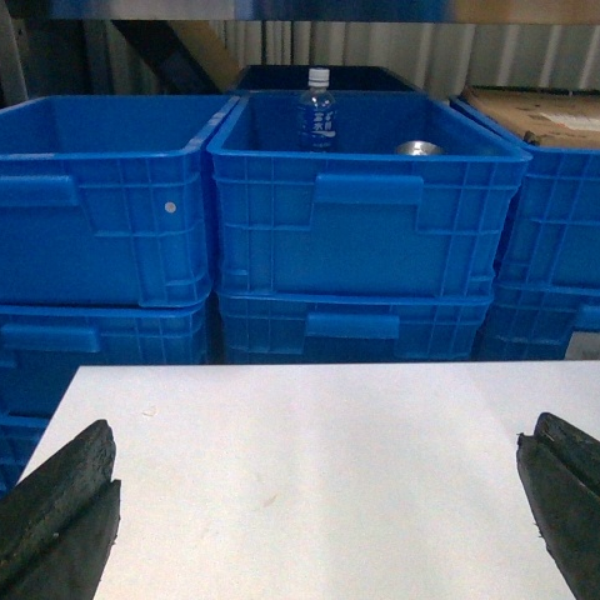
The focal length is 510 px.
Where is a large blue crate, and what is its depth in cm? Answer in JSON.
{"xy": [361, 219], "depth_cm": 51.5}
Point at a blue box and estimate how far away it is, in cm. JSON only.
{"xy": [281, 328], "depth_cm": 58.4}
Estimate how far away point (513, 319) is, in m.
0.61
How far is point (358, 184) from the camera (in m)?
0.48
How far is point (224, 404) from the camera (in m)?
0.49
